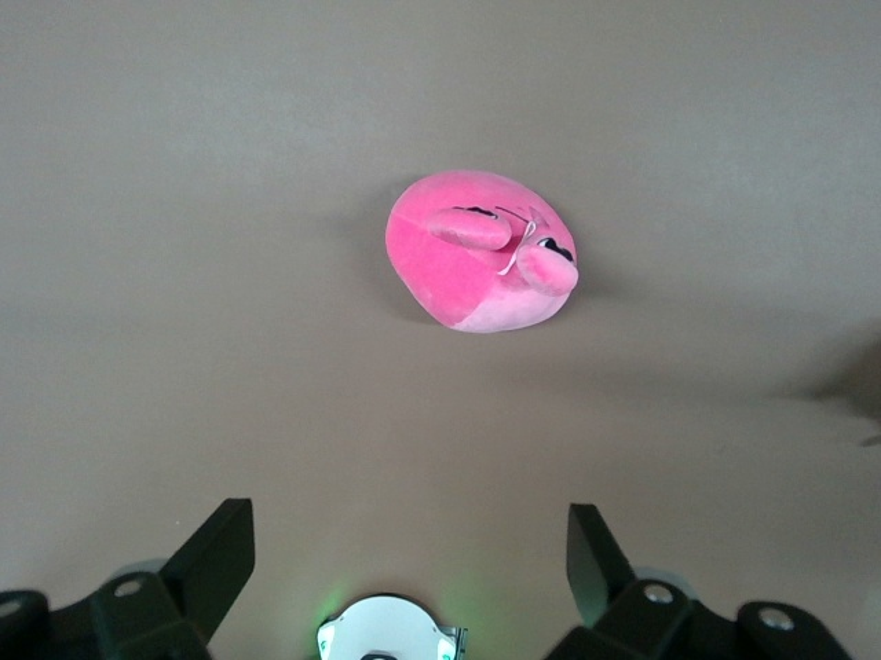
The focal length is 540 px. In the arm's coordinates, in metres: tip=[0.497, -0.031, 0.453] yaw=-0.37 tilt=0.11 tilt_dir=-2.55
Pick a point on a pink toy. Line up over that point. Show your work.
Pink toy: at (482, 250)
Where the gripper would land: (459, 322)
Offset right in the image ≈ 0.025 m
Offset up in the image ≈ 0.082 m
Image right, in the arm's axes = (cos(yaw), sin(yaw)) = (cos(-0.37), sin(-0.37)) = (0.932, -0.362)
Image up, in the arm's axes = (-sin(yaw), cos(yaw)) = (0.362, 0.932)
Move = offset right * image right + offset up * image up = 0.025 * (0.932, -0.362) + 0.082 * (0.362, 0.932) = (0.053, 0.067) m
New position = tip + move = (0.497, -0.031) + (0.053, 0.067) = (0.550, 0.036) m
Length of the move = sqrt(0.053^2 + 0.067^2) = 0.085 m
Lined up before the move (within 0.02 m)? 0.085 >= 0.02, so no
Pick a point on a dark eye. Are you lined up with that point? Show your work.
Dark eye: at (548, 244)
Where the gripper would land: (459, 322)
Offset right in the image ≈ 0.076 m
Offset up in the image ≈ 0.085 m
Image right, in the arm's axes = (cos(yaw), sin(yaw)) = (cos(-0.37), sin(-0.37)) = (0.932, -0.362)
Image up, in the arm's axes = (-sin(yaw), cos(yaw)) = (0.362, 0.932)
Move = offset right * image right + offset up * image up = 0.076 * (0.932, -0.362) + 0.085 * (0.362, 0.932) = (0.102, 0.052) m
New position = tip + move = (0.497, -0.031) + (0.102, 0.052) = (0.599, 0.021) m
Length of the move = sqrt(0.102^2 + 0.052^2) = 0.114 m
Lined up (within 0.02 m)? 0.114 >= 0.02, so no
